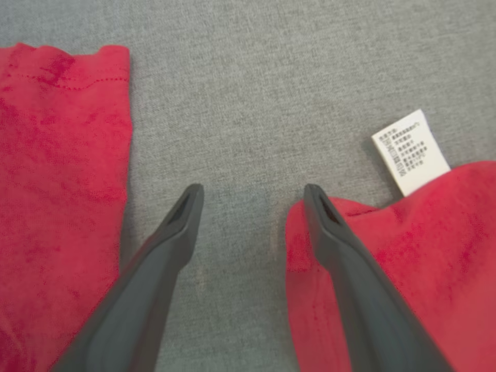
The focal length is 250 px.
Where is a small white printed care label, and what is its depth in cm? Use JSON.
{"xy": [411, 152], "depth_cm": 11.3}
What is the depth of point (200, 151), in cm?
12.5
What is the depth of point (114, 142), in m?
0.118
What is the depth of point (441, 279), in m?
0.103
